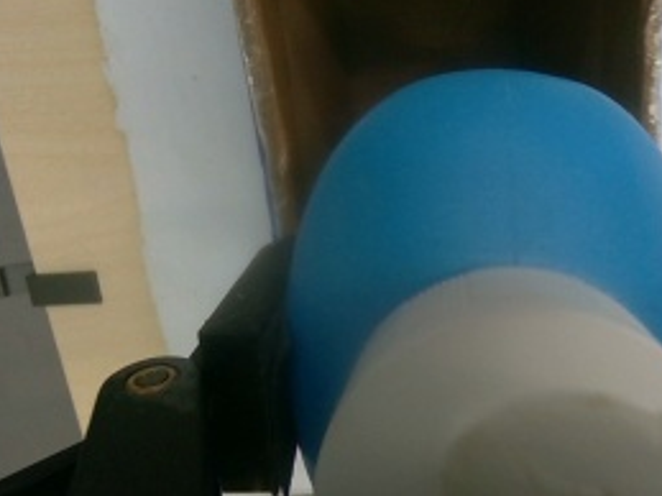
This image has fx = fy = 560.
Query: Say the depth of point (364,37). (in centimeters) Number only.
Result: 28.3
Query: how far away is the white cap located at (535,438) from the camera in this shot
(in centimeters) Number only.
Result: 4.9
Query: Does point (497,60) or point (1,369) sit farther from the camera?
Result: point (1,369)
